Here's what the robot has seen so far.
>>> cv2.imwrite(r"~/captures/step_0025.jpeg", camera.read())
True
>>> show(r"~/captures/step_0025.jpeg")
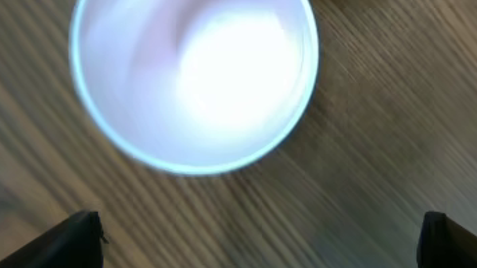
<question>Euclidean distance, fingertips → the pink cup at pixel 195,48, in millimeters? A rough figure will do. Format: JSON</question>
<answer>{"value_mm": 135}</answer>
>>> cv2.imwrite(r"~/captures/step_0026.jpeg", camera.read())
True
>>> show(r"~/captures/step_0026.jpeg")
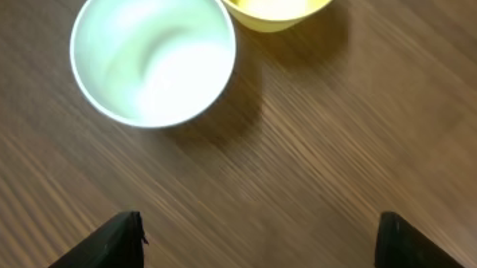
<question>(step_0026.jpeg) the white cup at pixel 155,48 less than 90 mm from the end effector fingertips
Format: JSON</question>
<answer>{"value": false}</answer>
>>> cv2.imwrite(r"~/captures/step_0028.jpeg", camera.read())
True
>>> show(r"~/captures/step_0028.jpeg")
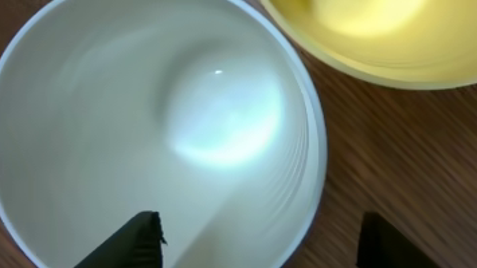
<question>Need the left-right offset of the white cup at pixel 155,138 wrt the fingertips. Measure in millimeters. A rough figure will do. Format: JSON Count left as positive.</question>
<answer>{"left_mm": 41}</answer>
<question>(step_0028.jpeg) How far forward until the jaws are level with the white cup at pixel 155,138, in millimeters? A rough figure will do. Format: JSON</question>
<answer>{"value_mm": 72}</answer>
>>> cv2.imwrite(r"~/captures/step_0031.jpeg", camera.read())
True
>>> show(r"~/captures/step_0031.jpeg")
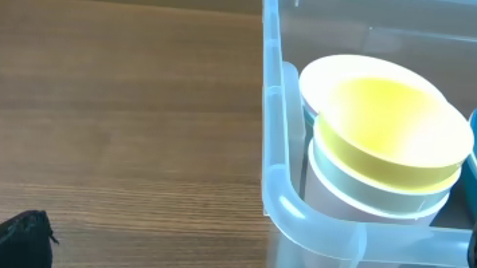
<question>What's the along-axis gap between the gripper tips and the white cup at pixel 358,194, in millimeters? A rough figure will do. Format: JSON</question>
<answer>{"value_mm": 88}</answer>
